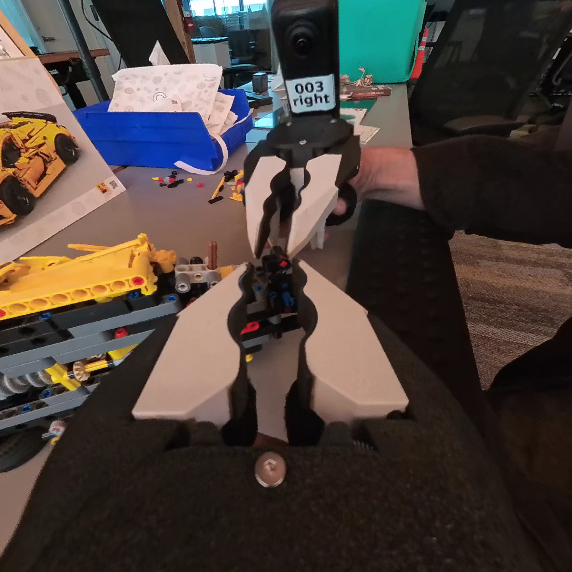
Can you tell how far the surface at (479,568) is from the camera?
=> Roughly 0.040 m
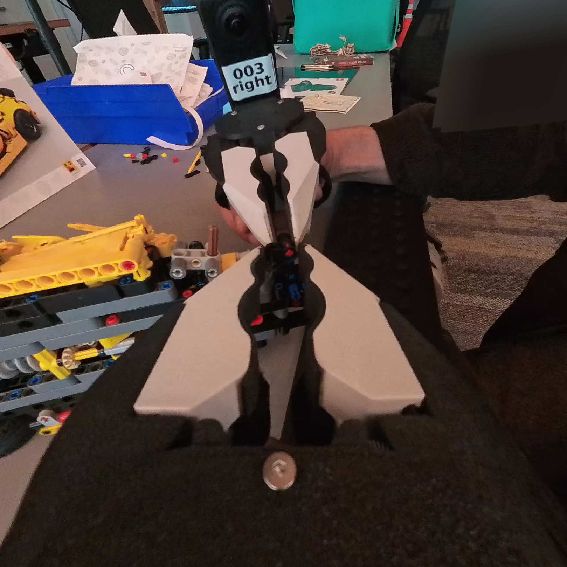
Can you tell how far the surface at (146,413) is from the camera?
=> Roughly 0.064 m
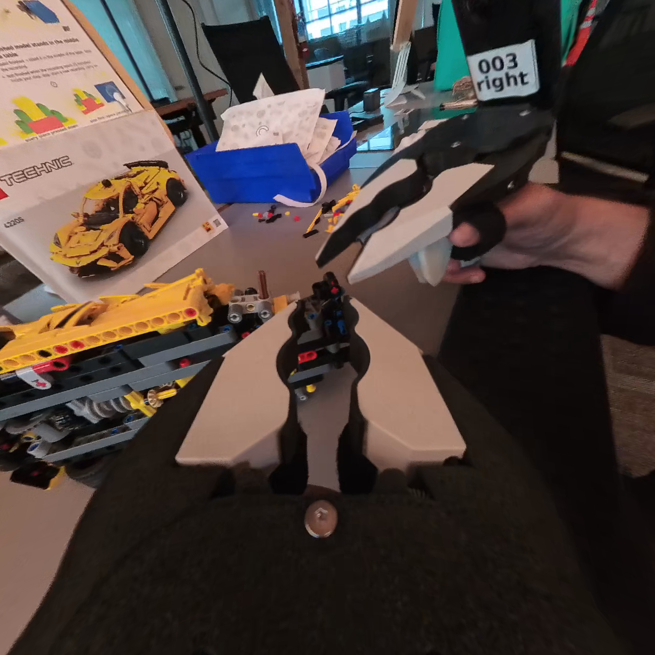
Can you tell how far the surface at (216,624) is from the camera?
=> Roughly 0.039 m
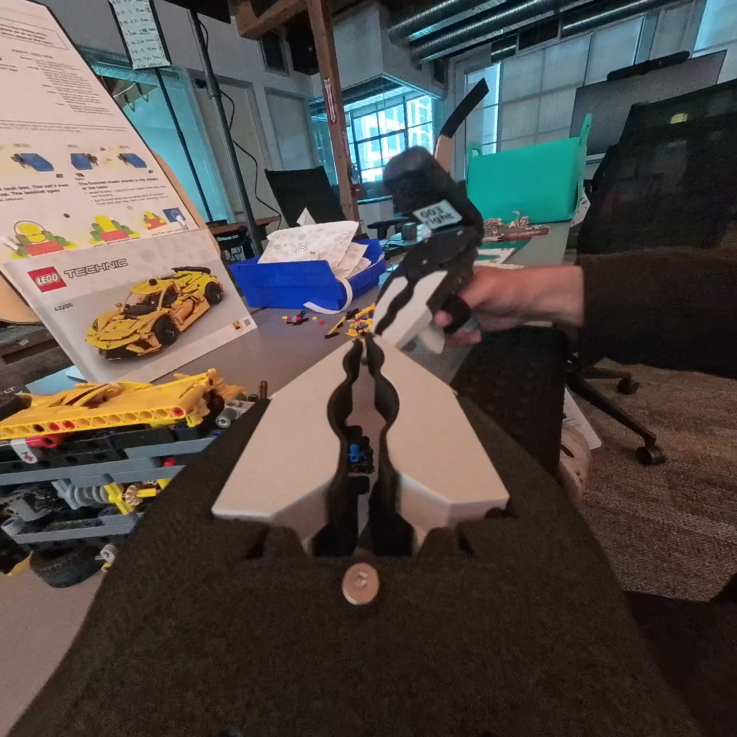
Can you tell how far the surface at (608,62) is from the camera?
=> Roughly 4.831 m
